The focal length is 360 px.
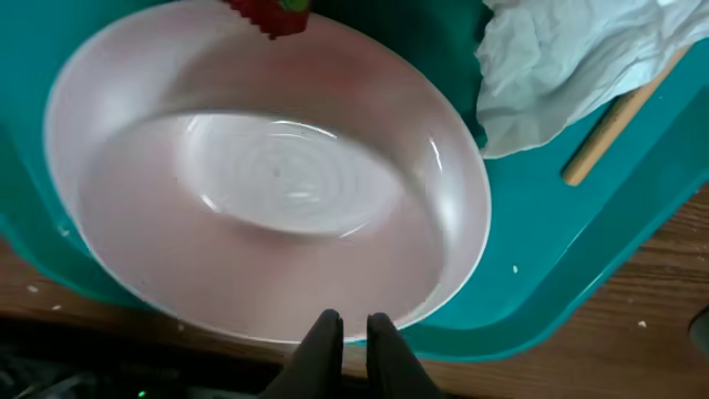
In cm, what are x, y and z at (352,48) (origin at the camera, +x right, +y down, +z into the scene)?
(-0.1, -4.5, 10.6)

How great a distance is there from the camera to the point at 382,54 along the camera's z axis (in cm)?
10.7

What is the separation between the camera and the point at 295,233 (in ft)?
0.579

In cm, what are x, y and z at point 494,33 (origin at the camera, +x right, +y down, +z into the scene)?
(4.4, -5.2, 11.2)

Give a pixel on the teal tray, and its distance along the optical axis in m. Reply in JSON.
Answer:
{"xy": [559, 261], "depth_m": 0.184}

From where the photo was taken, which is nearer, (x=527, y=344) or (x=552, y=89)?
(x=552, y=89)

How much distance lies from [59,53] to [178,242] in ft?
0.289

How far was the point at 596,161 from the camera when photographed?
0.480 feet

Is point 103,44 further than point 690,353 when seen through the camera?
No

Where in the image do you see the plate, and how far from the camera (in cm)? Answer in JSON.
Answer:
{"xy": [277, 190], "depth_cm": 16.2}

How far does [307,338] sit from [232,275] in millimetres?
110

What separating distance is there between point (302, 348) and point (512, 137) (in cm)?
10.3

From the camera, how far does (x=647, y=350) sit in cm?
23.5

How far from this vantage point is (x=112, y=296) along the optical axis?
223 millimetres

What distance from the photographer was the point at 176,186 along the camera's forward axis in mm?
158

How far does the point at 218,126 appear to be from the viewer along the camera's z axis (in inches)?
5.66

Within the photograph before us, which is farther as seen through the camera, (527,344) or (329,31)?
(527,344)

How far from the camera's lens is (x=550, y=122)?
122mm

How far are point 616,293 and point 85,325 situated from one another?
1.220 feet
